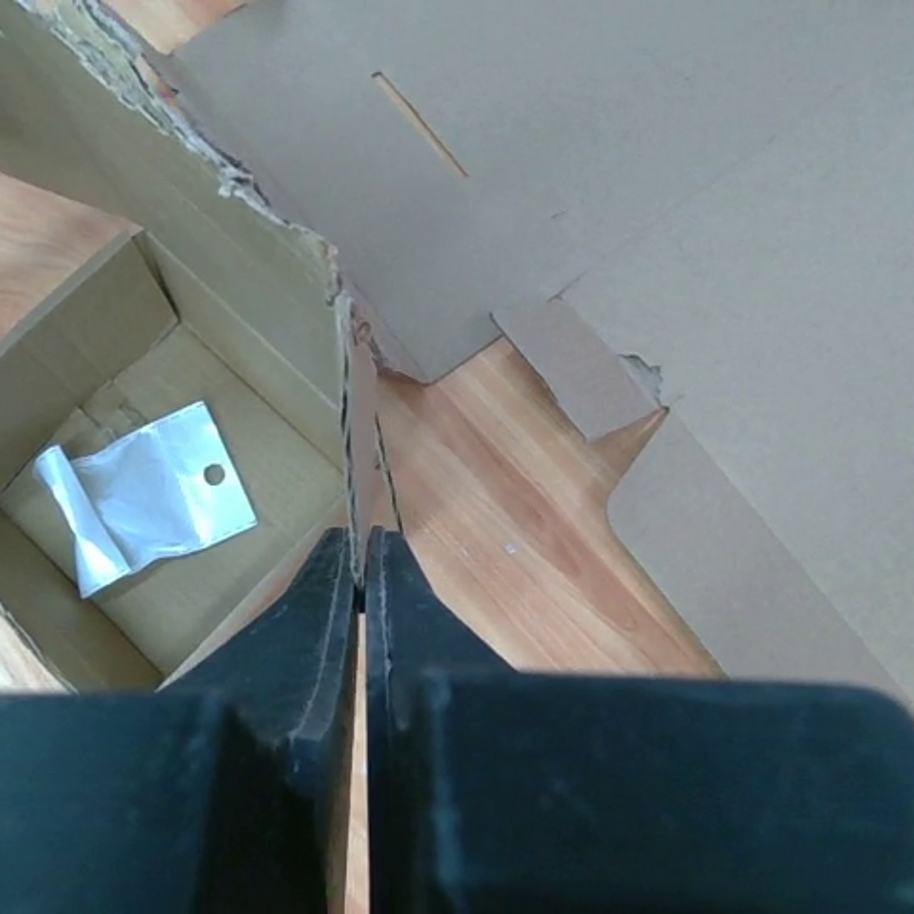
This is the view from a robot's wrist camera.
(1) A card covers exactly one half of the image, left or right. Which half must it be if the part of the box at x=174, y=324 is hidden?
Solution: Left.
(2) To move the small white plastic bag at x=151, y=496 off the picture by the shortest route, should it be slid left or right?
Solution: Left.
